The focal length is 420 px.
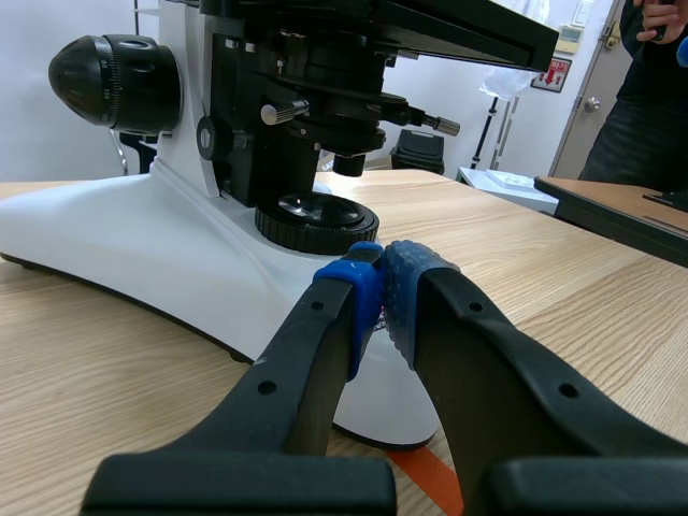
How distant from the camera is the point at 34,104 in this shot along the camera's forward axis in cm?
104.9

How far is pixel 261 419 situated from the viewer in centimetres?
6.2

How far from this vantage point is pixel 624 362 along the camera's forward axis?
30.4 centimetres

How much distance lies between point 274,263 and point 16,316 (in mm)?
157

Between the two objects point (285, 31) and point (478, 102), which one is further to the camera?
point (478, 102)

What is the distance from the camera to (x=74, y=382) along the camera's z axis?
0.198m

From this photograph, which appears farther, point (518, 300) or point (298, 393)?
point (518, 300)

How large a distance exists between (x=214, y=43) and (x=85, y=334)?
17.0cm

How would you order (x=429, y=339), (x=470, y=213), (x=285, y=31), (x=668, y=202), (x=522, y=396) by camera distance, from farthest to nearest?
1. (x=668, y=202)
2. (x=470, y=213)
3. (x=285, y=31)
4. (x=429, y=339)
5. (x=522, y=396)

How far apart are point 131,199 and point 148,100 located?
6.1 centimetres

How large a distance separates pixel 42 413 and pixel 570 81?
287.0 cm

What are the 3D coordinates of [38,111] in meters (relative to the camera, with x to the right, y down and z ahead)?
(-0.785, -0.392, 1.060)

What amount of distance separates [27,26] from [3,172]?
357 millimetres

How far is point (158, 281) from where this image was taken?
0.743 ft

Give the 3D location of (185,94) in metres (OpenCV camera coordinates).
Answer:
(-0.093, -0.099, 0.242)

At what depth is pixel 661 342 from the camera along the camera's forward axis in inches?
13.59

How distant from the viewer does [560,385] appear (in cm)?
6.7

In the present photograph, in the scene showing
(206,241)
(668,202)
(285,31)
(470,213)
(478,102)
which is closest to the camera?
(285,31)

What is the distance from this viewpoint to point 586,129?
8.013 feet

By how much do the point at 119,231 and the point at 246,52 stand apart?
0.121m

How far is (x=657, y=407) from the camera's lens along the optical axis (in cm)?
26.3

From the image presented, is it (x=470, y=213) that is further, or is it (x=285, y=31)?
(x=470, y=213)

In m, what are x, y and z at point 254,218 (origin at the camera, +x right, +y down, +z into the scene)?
(-0.050, -0.025, 0.227)
